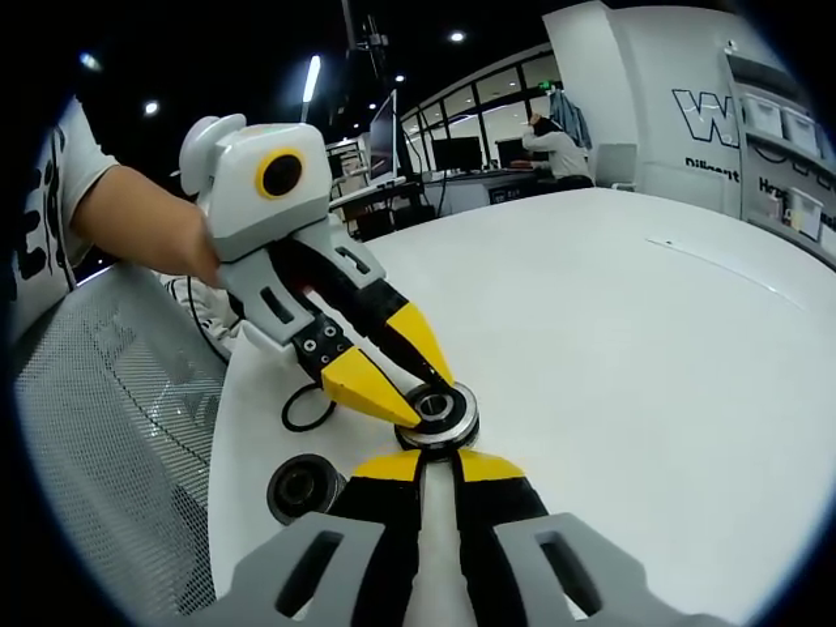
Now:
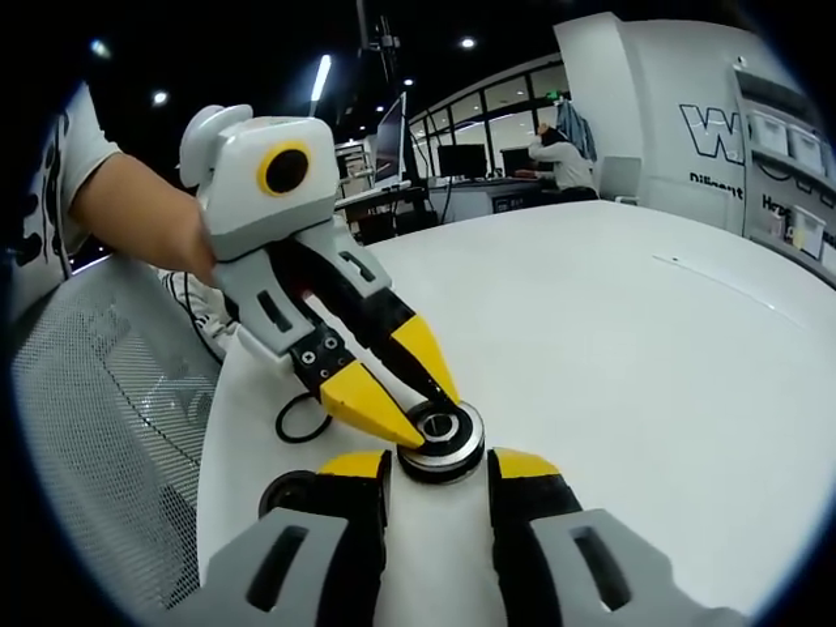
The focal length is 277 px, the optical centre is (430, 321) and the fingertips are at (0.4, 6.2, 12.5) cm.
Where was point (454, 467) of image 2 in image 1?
[448, 443]
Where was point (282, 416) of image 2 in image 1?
[288, 406]
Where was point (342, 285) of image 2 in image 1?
[339, 278]
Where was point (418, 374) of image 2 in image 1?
[413, 358]
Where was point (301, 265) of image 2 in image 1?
[299, 262]
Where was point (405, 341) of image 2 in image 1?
[400, 328]
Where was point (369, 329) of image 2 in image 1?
[365, 319]
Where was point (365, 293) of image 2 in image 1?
[360, 284]
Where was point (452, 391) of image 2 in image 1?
[446, 373]
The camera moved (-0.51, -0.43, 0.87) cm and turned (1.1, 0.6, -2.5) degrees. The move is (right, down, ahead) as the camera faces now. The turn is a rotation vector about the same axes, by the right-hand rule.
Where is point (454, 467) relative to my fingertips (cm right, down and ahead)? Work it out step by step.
Same point in image 1: (448, 443)
Lens distortion: too large to triangulate
Estimated depth ≈ 10.9 cm
Right of the camera ≈ 1.1 cm
Down from the camera ≈ 6.4 cm
From the fingertips = (right, down, depth) − fingertips = (1.1, 6.4, 10.9) − (0.4, 6.2, 12.5) = (0.7, 0.2, -1.6) cm
Between the fingers? yes
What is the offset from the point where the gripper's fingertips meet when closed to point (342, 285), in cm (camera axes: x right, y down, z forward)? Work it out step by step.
Same point in image 1: (339, 278)
Lens distortion: small
Corrected for the turn = (339, 278) rotated by (-1.1, -0.6, 2.5) degrees = (338, 279)
Shift in y = 279 − 285 = -6 px, too small to triangulate
Estimated depth ≈ 13.4 cm
Right of the camera ≈ -4.4 cm
Down from the camera ≈ -1.8 cm
From the fingertips = (right, down, depth) − fingertips = (-4.4, -1.8, 13.4) − (0.4, 6.2, 12.5) = (-4.8, -8.0, 0.9) cm
Between the fingers? no
